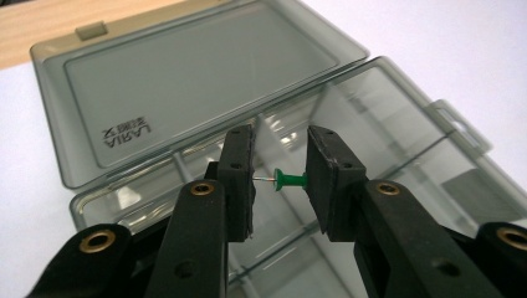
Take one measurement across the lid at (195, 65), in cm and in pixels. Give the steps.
Actual size ≈ 20.6 cm
Opposite edges: (48, 121), (321, 19)
Size in the image = √((321 − 48)² + (121 − 19)²) = 291 px
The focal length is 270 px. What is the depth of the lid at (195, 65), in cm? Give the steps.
Depth = focal length × actual size / size in the image = 270 × 20.6 / 291 = 19.1 cm
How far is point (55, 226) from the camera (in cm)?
14.7
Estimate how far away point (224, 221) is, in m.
0.063
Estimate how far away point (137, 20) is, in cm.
21.2
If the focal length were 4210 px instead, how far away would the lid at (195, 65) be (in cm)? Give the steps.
Depth = focal length × actual size / size in the image = 4210 × 20.6 / 291 = 298.0 cm
